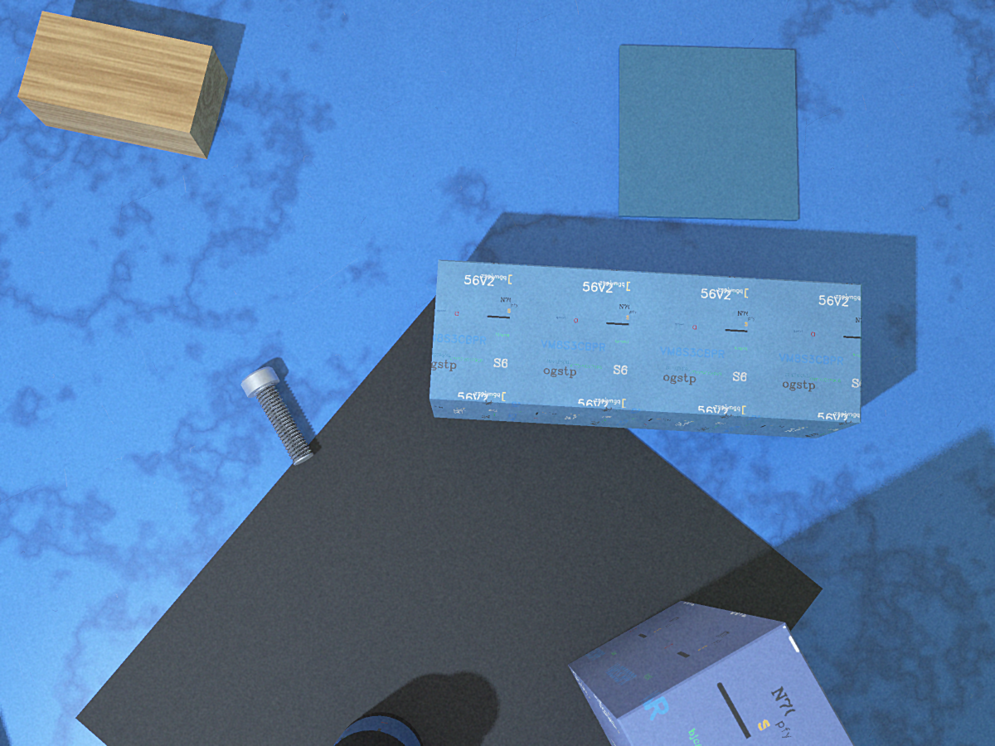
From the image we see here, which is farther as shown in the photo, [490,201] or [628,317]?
[490,201]

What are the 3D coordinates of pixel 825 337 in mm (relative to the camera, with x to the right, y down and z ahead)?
(155, -17, 559)

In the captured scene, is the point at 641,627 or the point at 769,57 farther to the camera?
the point at 769,57

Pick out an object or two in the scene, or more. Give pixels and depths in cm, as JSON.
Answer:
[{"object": "tile", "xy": [707, 133], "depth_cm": 65.1}, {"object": "box", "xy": [646, 350], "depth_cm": 55.6}]

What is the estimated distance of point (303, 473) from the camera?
618mm

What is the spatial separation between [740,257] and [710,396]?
12.2 cm

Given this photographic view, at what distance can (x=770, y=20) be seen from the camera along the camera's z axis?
665 mm

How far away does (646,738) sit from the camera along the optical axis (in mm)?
401

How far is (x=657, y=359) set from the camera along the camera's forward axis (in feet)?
1.82

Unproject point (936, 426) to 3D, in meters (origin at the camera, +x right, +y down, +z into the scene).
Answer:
(0.235, 0.029, 0.631)

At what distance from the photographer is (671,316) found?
559 mm

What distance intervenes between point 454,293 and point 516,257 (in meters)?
0.09

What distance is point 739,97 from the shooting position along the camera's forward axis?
654 mm

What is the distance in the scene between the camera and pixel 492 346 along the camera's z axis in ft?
1.82

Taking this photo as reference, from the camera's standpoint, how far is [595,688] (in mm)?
487

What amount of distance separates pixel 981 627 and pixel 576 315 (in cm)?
27.5

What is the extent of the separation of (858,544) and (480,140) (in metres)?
0.30
